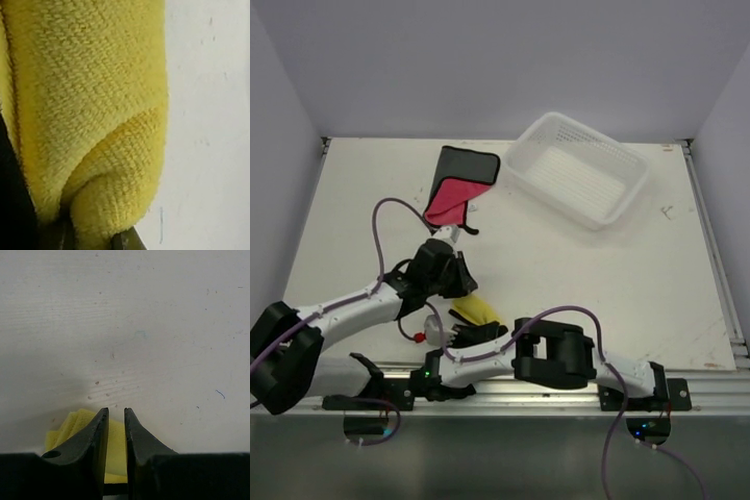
In this picture, how far from the camera is the yellow towel @ (x=78, y=37)? -> 11.5 centimeters
Which is closer to where the photo was taken from, the spot at pixel (x=104, y=186) or the spot at pixel (x=201, y=61)? -> the spot at pixel (x=104, y=186)
distance from camera to the spot at pixel (x=59, y=90)? -> 11.7 centimeters
